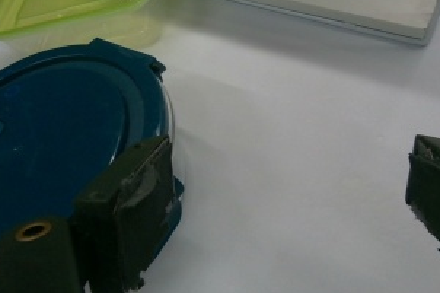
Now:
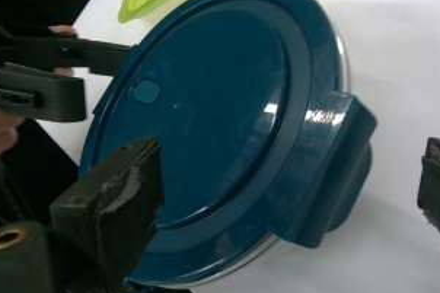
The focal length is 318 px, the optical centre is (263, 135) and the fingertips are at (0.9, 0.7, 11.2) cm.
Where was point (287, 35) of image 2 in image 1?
[132, 107]
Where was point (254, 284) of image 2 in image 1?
out of view
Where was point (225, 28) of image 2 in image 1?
[80, 87]
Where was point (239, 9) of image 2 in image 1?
[98, 73]
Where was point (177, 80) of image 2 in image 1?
[23, 124]
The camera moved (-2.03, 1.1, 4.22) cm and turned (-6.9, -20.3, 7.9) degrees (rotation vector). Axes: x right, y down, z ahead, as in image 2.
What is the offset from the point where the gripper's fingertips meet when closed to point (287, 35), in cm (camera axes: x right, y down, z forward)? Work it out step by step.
Same point in image 1: (132, 107)
Lens distortion: small
Without the rotation = (132, 107) rotated by (6.9, 20.3, -7.9) degrees = (245, 81)
Shift in y = 81 − 35 = 46 px
Pixels from centre = 81 − 135 = -54 px
Depth = (focal length × move down − pixels from centre × move ahead) ÷ shift = (318 × 1.1 − (-54) × 4.22) ÷ 46 = (349.8 − (-227.88)) ÷ 46 = 577.68 ÷ 46 = 12.6 cm
Right of the camera = (x − centre x) × depth ÷ focal length = (287 − 263) × 12.6 ÷ 318 = 1.0 cm
Down from the camera = (y − centre y) × depth ÷ focal length = (35 − 135) × 12.6 ÷ 318 = -4.0 cm
From the fingertips = (right, down, depth) − fingertips = (1.0, -4.0, 12.6) − (0.9, 0.7, 11.2) = (0.1, -4.7, 1.4) cm
If I closed now, would that point be between the fingertips? no
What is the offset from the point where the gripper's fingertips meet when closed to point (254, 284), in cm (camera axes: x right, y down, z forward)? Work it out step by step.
Same point in image 1: out of view, so can't triangulate
Depth by eye ≈ 16.9 cm
Right of the camera = (x − centre x) × depth ÷ focal length = (254 − 263) × 16.9 ÷ 318 = -0.5 cm
Down from the camera = (y − centre y) × depth ÷ focal length = (284 − 135) × 16.9 ÷ 318 = 7.9 cm
From the fingertips = (right, down, depth) − fingertips = (-0.5, 7.9, 16.9) − (0.9, 0.7, 11.2) = (-1.4, 7.2, 5.7) cm
If I closed now, would that point be between the fingertips? no
